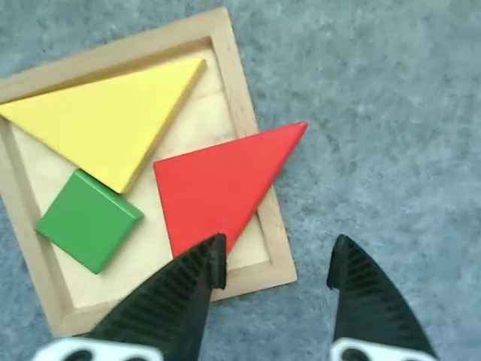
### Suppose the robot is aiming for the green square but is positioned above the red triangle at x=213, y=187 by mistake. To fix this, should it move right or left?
left

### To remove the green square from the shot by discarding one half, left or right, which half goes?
left

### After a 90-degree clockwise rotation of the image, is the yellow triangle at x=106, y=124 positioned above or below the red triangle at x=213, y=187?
above

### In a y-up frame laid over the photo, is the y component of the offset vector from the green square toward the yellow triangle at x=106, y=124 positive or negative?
positive

